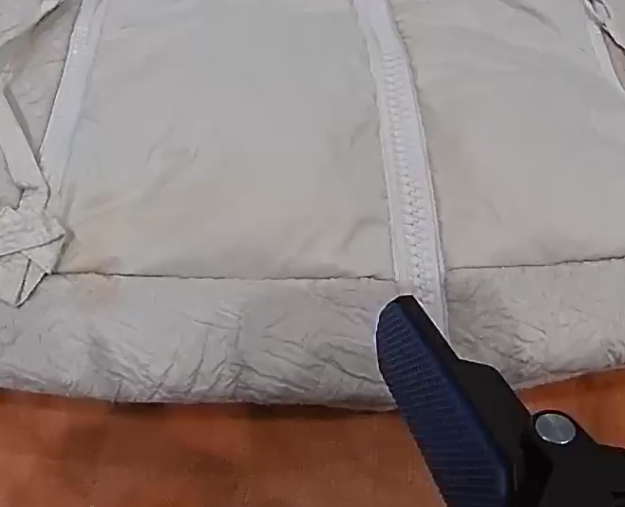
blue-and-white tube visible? No
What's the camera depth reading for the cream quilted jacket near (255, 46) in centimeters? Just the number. 25.7
